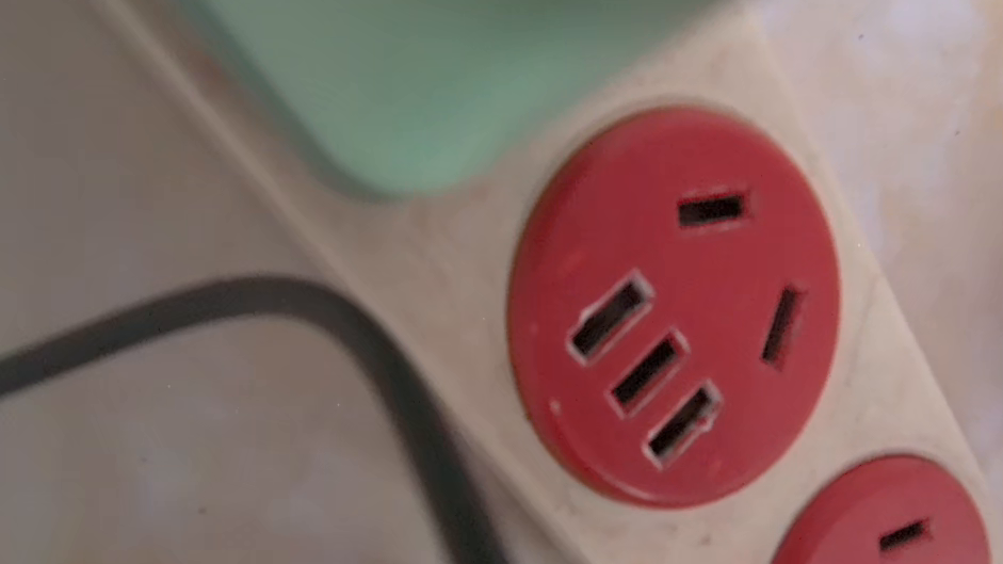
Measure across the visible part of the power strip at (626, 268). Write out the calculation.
True size ≈ 4.8 cm
Endpoints: (453, 417), (799, 121)
Apparent size = √((799 − 453)² + (417 − 121)²) = 455 px
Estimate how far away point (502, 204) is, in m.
0.069
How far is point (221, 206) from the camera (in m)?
0.080
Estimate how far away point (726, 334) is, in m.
0.077
